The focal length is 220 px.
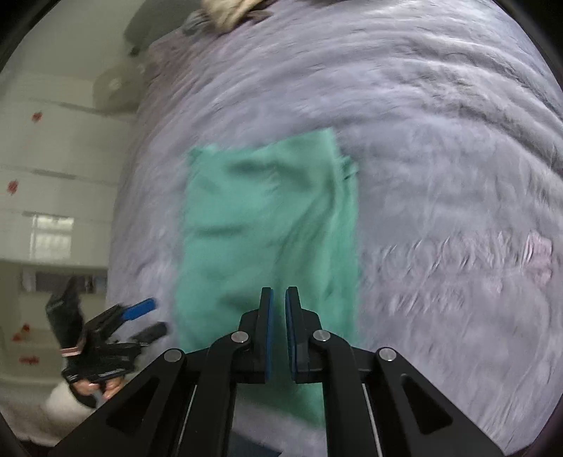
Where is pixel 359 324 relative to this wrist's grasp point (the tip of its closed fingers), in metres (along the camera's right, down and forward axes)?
(0.067, 0.033, 0.032)

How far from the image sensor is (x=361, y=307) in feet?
0.537

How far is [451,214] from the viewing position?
0.413ft

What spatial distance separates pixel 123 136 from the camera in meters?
1.473

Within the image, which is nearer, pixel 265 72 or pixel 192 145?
pixel 265 72

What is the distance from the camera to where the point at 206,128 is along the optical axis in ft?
1.166

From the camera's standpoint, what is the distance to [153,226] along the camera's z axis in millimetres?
442

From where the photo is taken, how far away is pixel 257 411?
19.1 cm

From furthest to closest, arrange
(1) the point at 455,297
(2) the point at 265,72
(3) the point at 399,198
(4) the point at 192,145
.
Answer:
(4) the point at 192,145
(2) the point at 265,72
(3) the point at 399,198
(1) the point at 455,297

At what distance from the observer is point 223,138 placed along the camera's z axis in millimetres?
312

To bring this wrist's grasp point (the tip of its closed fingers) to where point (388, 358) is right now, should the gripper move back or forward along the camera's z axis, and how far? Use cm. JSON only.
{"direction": "back", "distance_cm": 6.7}

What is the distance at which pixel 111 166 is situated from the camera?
144.7 centimetres

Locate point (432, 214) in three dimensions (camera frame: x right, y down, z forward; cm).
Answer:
(12.0, -2.0, 13.7)

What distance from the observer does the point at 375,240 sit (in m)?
0.166

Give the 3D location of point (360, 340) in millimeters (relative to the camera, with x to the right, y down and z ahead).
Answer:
(69, 83, 157)

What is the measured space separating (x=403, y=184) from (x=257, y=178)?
158 millimetres

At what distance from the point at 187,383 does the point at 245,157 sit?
248 millimetres

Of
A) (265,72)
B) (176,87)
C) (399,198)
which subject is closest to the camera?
(399,198)

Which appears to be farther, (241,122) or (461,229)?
(241,122)

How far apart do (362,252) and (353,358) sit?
0.121 m

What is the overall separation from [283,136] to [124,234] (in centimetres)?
63.4

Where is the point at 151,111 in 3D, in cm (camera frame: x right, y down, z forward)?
(-51.8, -52.9, 66.7)

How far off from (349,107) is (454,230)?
155mm

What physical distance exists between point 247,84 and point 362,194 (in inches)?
11.20

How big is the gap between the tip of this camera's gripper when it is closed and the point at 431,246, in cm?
12.1

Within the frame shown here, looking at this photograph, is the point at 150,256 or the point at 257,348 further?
the point at 150,256

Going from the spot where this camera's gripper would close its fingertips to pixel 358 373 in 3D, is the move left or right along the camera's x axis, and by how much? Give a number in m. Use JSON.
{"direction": "right", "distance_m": 0.025}
